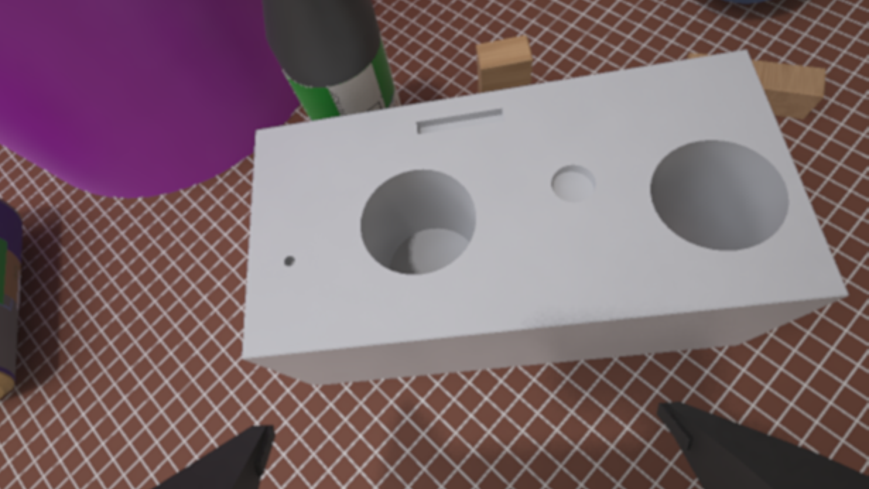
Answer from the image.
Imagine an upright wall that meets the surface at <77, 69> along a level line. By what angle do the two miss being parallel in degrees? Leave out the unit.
1
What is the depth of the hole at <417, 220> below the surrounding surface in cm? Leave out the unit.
5.3
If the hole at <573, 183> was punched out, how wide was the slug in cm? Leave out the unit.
1.6
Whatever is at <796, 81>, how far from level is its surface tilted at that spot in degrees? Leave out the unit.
0
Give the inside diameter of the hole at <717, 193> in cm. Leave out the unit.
4.4
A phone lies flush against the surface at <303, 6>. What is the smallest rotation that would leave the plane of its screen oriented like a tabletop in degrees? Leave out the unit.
70
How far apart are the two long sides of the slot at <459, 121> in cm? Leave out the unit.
0.6
